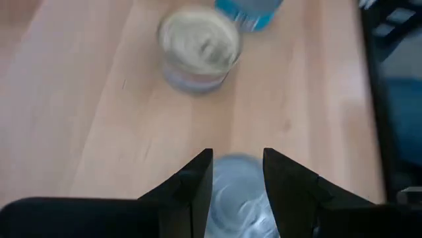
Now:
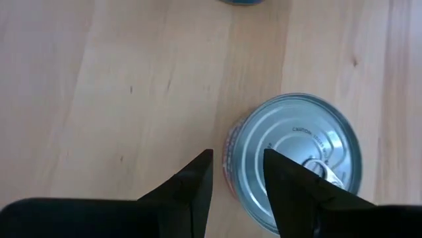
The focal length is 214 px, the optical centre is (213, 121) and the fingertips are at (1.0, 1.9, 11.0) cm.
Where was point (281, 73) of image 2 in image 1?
[230, 138]
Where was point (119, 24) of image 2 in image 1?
[115, 109]
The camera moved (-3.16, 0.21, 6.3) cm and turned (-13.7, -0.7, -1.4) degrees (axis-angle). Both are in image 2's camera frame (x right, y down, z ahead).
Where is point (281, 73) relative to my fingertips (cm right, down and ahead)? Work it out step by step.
In image 1: (230, 138)
Lens distortion: small
With the camera's turn undone = (230, 138) rotated by (13.7, 0.7, 1.4) degrees = (233, 87)
Shift in x = 233 - 281 = -48 px
Pixels from centre = 233 - 213 = 20 px
Depth = (focal length · move right - pixels from centre · move ahead) / shift = (214 · (-3.16) - 20 · 6.3) / (-48) = (-676.24 - 126) / (-48) = -802.24 / (-48) = 16.7 cm
Right of the camera = (x - centre x) · depth / focal length = (281 - 213) · 16.7 / 214 = 5.3 cm
Down from the camera = (y - centre y) · depth / focal length = (73 - 121) · 16.7 / 214 = -3.7 cm
Offset = (right, down, depth) - fingertips = (5.3, -3.7, 16.7) - (1.0, 1.9, 11.0) = (4.3, -5.6, 5.7) cm
Would the fingertips close on that exact spot? no
